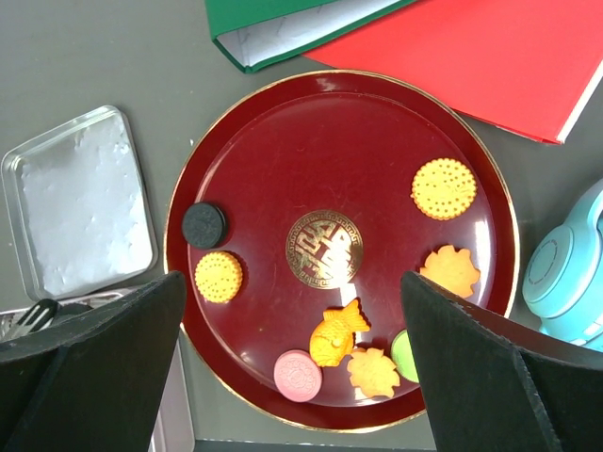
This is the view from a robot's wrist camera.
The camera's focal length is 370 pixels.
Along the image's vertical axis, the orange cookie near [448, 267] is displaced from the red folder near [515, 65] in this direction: down.
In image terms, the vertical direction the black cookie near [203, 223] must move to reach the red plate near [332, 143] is up.
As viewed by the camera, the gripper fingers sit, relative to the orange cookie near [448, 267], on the left.
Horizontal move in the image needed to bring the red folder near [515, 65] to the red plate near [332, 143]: left.
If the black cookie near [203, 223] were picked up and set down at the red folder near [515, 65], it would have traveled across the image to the right.
